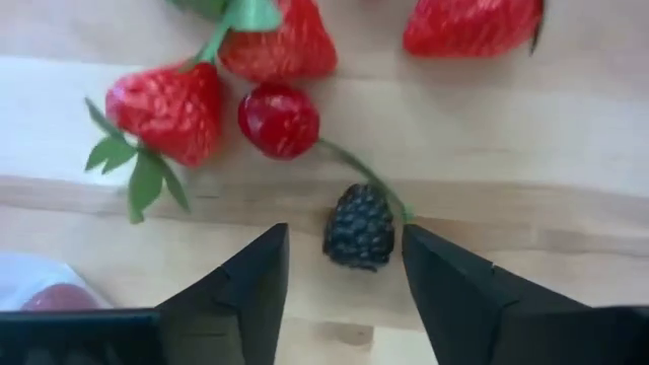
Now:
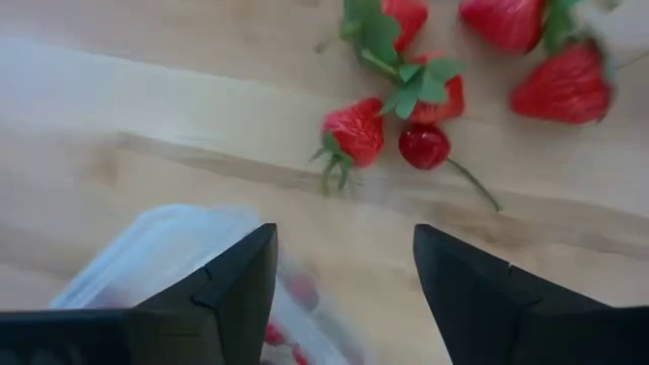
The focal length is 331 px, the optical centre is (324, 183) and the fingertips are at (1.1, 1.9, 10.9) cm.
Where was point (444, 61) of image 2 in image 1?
out of view
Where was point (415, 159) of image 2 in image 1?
[266, 143]
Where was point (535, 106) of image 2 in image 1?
[437, 35]
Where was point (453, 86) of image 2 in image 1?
[295, 7]
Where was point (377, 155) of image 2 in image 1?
[211, 144]
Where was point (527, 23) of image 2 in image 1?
out of view
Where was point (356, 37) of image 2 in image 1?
out of view
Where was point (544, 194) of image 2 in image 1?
[475, 177]
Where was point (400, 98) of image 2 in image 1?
[210, 38]
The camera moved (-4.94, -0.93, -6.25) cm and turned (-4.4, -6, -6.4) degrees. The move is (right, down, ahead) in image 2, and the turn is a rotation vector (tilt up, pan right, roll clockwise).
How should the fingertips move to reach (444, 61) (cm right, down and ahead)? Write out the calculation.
In image 1: out of view, so can't triangulate
Estimated depth ≈ 13.8 cm
Right of the camera = (x - centre x) · depth / focal length = (444 - 324) · 13.8 / 331 = 5.0 cm
Down from the camera = (y - centre y) · depth / focal length = (61 - 183) · 13.8 / 331 = -5.1 cm
From the fingertips = (right, down, depth) - fingertips = (5.0, -5.1, 13.8) - (1.1, 1.9, 10.9) = (3.9, -7.0, 2.9) cm
Between the fingers? no
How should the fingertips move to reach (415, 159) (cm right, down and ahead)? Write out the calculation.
In image 1: (266, 143)
Lens distortion: small
Corrected for the turn = (266, 143) rotated by (4.4, 6, 6.4) degrees = (307, 113)
Shift in x = 307 - 415 = -108 px
Pixels from centre = 307 - 324 = -17 px
Depth = (focal length · move right - pixels from centre · move ahead) / shift = (331 · (-4.94) - (-17) · (-6.25)) / (-108) = (-1635.14 - 106.25) / (-108) = -1741.39 / (-108) = 16.1 cm
Right of the camera = (x - centre x) · depth / focal length = (415 - 324) · 16.1 / 331 = 4.4 cm
Down from the camera = (y - centre y) · depth / focal length = (159 - 183) · 16.1 / 331 = -1.2 cm
From the fingertips = (right, down, depth) - fingertips = (4.4, -1.2, 16.1) - (1.1, 1.9, 10.9) = (3.3, -3.1, 5.2) cm
Between the fingers? no
